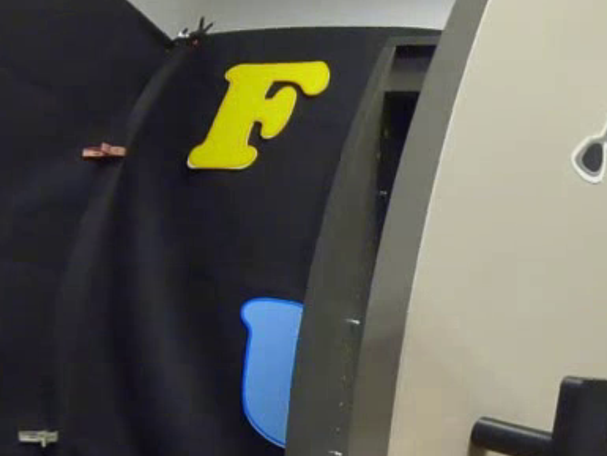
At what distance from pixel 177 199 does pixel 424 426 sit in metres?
1.08

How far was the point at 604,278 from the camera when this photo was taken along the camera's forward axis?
0.592 ft

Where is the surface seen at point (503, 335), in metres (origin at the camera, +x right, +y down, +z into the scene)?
(0.060, 0.036, 0.140)

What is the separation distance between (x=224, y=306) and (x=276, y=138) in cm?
40.1

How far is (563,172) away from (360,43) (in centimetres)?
105.6

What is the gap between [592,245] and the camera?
0.17m

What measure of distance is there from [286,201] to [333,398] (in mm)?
601

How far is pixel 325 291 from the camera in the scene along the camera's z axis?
0.49 m

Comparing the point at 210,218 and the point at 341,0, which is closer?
the point at 210,218

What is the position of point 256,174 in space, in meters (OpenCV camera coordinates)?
(-0.107, -0.128, 1.082)

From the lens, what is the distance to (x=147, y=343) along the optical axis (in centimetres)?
107.4

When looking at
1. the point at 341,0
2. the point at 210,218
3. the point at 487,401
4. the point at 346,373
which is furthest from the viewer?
the point at 341,0

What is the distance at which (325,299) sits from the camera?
1.624 feet

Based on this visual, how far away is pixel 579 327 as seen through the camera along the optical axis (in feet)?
0.54

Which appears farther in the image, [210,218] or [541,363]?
[210,218]

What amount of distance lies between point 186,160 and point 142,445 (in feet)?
2.30

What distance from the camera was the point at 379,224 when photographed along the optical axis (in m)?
0.57

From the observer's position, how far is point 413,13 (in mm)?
1136

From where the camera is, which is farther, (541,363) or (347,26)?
(347,26)

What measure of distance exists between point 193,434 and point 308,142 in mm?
708

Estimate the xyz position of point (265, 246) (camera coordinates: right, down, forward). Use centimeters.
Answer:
(-7.6, 3.9, 102.6)

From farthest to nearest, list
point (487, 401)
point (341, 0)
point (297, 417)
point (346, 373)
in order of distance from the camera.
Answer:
point (341, 0)
point (346, 373)
point (297, 417)
point (487, 401)

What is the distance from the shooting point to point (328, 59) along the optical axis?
112.7 centimetres
